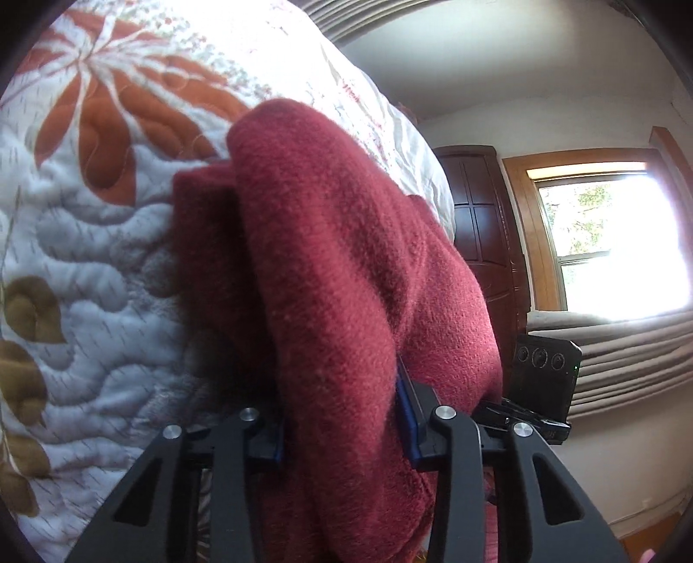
From the spot at pixel (254, 174) to the dark red knitted garment at (328, 260) it is 1.4in.
Along the camera's viewing axis, the dark red knitted garment at (328, 260) is 3.1in out.
Of the spot at pixel (556, 158) and the spot at pixel (185, 373), the more distant from the viewpoint is the spot at pixel (556, 158).
Judging by eye, the spot at pixel (172, 395) is 3.2in from the camera.
The depth of the spot at pixel (268, 259) is 2.9in.
Along the camera's viewing axis, the spot at pixel (157, 116) is 2.9in out.
